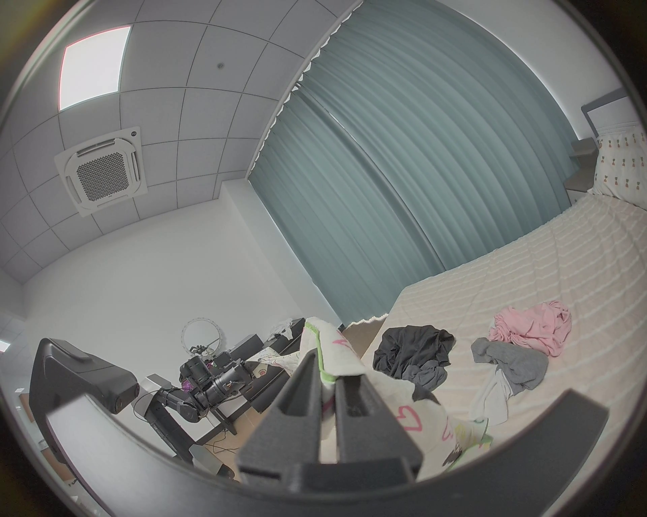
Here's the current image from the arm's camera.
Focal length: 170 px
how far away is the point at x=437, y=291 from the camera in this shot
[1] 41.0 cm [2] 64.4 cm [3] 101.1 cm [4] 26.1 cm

[3]

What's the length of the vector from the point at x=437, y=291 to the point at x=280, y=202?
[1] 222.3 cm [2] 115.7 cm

[1]

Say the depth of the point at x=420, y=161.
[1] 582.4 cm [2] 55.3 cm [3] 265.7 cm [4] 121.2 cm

[4]

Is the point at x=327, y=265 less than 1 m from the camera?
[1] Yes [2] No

[2]

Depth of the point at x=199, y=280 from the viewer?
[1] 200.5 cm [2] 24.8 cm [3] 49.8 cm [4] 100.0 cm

[1]

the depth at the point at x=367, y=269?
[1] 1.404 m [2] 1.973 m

[2]

